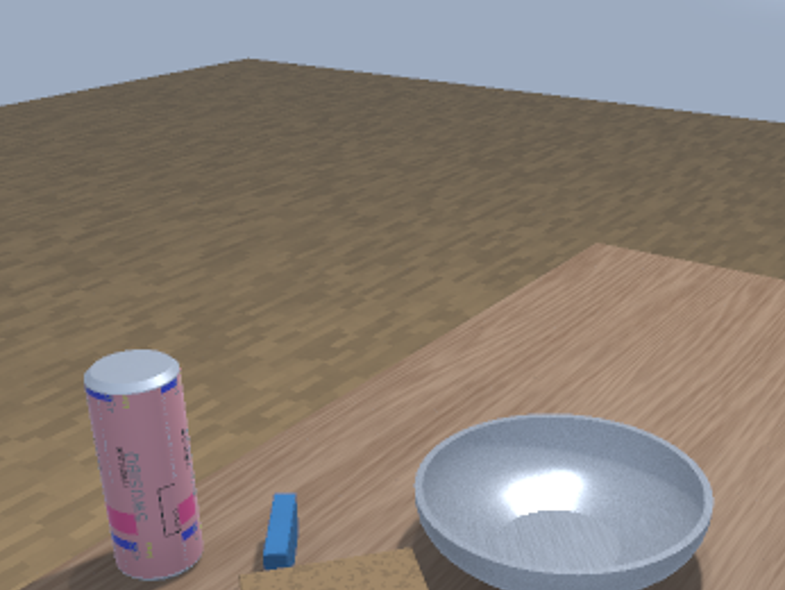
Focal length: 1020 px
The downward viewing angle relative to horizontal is 22 degrees.
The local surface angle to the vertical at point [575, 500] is 70 degrees.
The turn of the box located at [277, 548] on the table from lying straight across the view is 90 degrees.
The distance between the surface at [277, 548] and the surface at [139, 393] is 12.1 cm.
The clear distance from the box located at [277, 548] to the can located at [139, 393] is 4.4 cm.
